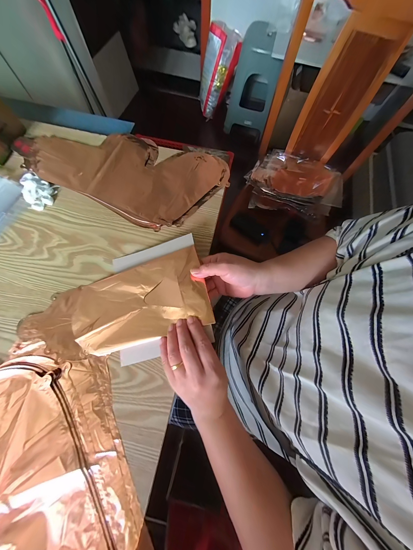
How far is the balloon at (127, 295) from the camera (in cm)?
30.5
